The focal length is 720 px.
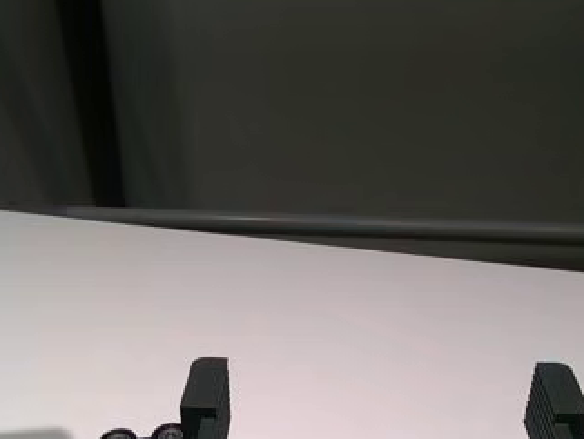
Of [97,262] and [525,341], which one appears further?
[97,262]

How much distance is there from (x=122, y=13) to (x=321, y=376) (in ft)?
2.226

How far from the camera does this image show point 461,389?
340mm

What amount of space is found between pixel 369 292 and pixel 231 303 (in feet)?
0.268

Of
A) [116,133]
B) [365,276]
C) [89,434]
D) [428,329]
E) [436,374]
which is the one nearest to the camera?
[89,434]

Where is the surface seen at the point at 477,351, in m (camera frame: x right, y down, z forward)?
(0.098, 0.070, 0.368)

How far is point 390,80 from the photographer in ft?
2.864

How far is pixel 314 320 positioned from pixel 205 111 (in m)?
0.581

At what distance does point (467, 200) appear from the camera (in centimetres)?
92.3

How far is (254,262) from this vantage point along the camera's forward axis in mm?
462

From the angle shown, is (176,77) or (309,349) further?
(176,77)

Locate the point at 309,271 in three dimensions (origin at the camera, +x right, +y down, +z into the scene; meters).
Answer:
(0.011, 0.033, 0.450)

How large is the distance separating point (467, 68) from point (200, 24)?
12.64 inches

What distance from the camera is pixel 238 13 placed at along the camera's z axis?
87.3 centimetres

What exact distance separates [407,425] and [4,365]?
0.682ft

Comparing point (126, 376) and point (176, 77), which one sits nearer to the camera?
point (126, 376)

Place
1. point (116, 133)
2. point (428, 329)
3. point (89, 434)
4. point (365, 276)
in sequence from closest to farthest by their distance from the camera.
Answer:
point (89, 434), point (428, 329), point (365, 276), point (116, 133)

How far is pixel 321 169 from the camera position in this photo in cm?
94.0

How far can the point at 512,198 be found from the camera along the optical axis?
91.1 centimetres

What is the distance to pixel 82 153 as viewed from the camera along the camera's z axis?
1004 millimetres

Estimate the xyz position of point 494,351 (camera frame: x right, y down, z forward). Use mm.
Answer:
(107, 69, 368)

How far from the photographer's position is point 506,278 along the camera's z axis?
0.434 meters

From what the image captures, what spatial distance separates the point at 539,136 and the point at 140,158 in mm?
519
